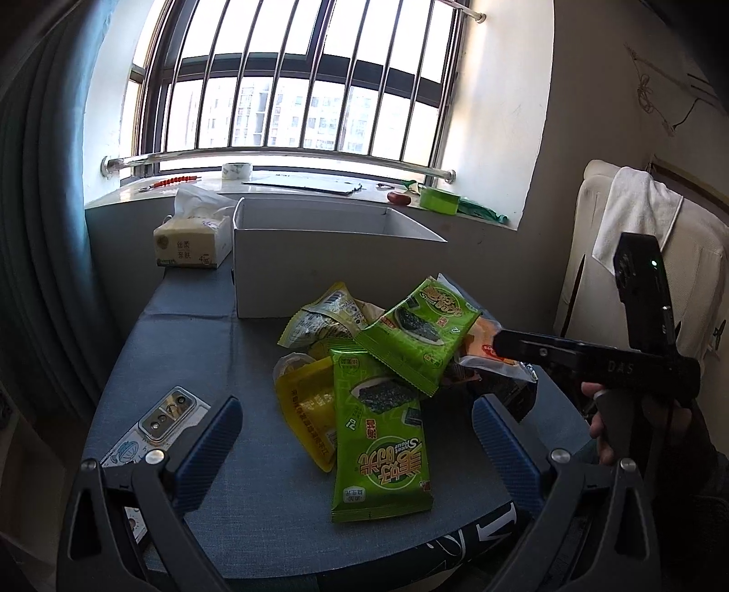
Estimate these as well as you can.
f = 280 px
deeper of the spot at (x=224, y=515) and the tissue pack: the tissue pack
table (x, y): (x=192, y=355)
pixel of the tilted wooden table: not in this picture
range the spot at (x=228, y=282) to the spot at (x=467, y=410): 39.0 cm
